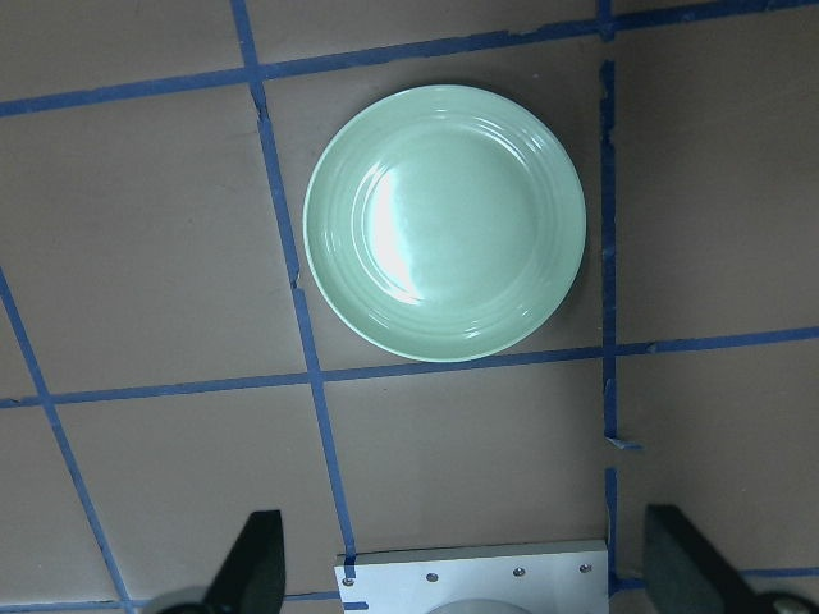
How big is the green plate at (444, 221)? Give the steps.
Physical size: about 20.5 cm
Edge pixels: (302, 223), (585, 223)
Apparent size = 585 - 302 = 283 px
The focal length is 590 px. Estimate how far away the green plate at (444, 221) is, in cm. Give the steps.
Distance from the camera = focal length * physical size / apparent size = 590 * 20.5 / 283 = 42.7 cm
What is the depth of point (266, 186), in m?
0.439
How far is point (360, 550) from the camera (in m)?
0.561
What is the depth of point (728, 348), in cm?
46.7
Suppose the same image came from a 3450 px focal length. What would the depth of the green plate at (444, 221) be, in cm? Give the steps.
Distance from the camera = focal length * physical size / apparent size = 3450 * 20.5 / 283 = 249.9 cm
